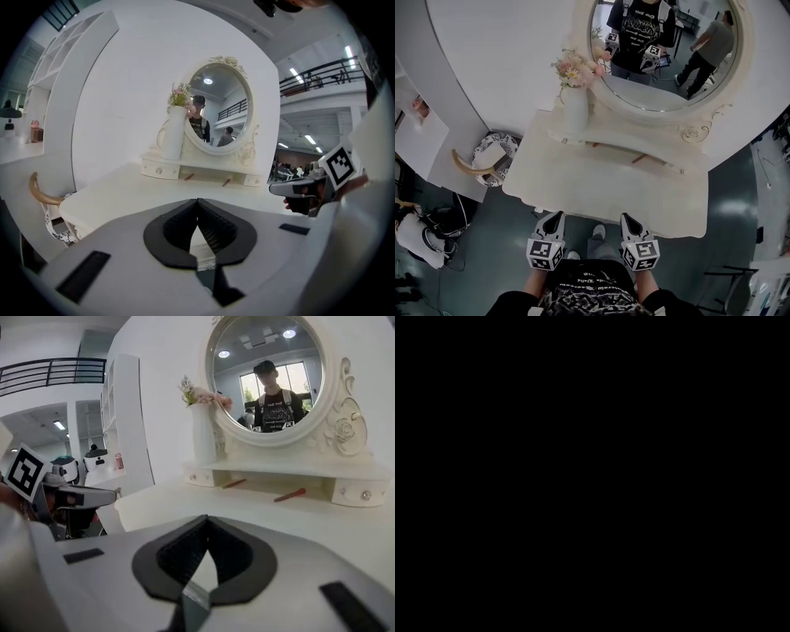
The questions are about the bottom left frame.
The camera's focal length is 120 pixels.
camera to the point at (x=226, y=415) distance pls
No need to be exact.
43cm
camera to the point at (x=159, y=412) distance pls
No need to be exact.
78cm
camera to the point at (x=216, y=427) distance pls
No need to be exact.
47cm
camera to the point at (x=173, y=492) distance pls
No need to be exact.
48cm
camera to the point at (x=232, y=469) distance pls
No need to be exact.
37cm
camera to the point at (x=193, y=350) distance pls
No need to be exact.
42cm
